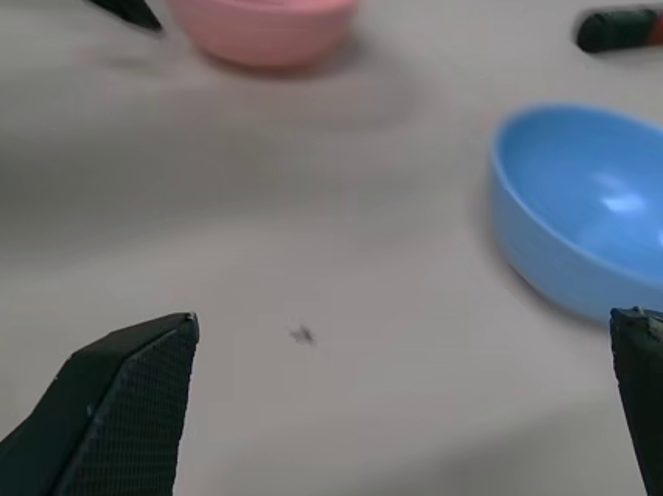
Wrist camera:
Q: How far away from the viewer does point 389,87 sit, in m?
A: In this image, the depth of point 389,87 is roughly 0.414 metres.
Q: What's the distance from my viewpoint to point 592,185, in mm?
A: In this image, the depth of point 592,185 is roughly 335 millimetres.
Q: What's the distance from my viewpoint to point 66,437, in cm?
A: Point 66,437 sits 6.2 centimetres from the camera.
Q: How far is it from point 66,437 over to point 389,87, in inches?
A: Point 66,437 and point 389,87 sit about 14.9 inches from each other.
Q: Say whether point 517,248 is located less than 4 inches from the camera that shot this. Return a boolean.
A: false
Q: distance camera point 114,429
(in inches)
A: In this image, the depth of point 114,429 is roughly 2.7 inches.
